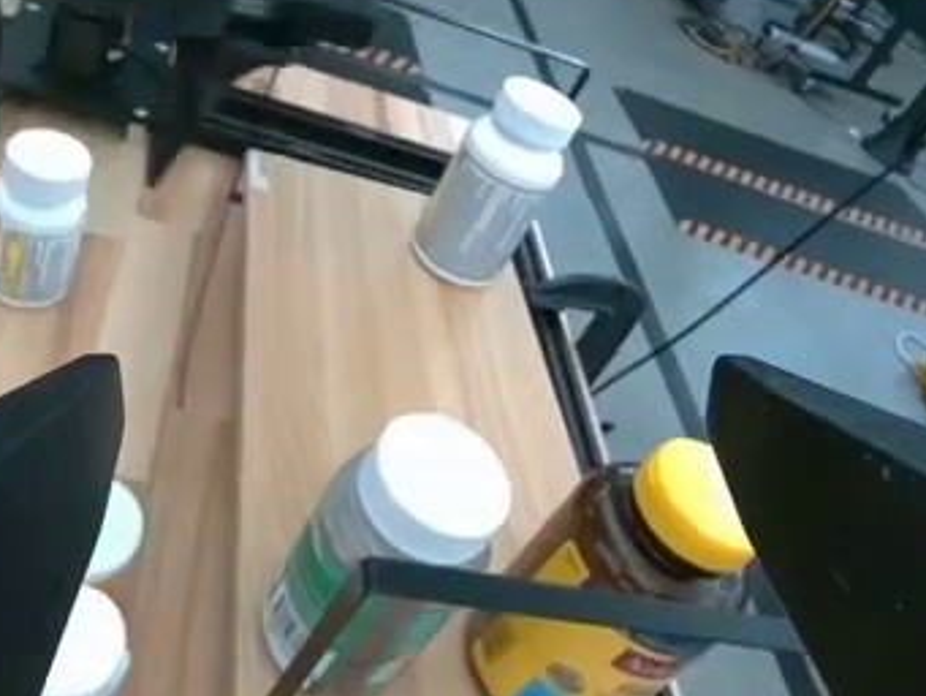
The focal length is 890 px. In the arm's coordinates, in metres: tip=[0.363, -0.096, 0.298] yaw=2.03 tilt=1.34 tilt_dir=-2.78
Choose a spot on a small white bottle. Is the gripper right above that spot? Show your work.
Small white bottle: at (503, 172)
Spot straight below the gripper: below the picture
Error right in the picture ≈ 0.151 m
Error up in the picture ≈ 0.385 m
Picture right, in the arm's axes = (cos(yaw), sin(yaw)) = (cos(2.03), sin(2.03)) = (-0.443, 0.896)
Picture up, in the arm's axes = (-sin(yaw), cos(yaw)) = (-0.896, -0.443)
Move = error right · picture right + error up · picture up = 0.151 · (-0.443, 0.896) + 0.385 · (-0.896, -0.443) = (-0.412, -0.035) m
Goal = tip + move = (0.363, -0.096) + (-0.412, -0.035) = (-0.049, -0.131) m
Length of the move = √((-0.412)² + (-0.035)²) = 0.413 m
Lined up (within 0.02 m)? 0.413 ≥ 0.02, so no
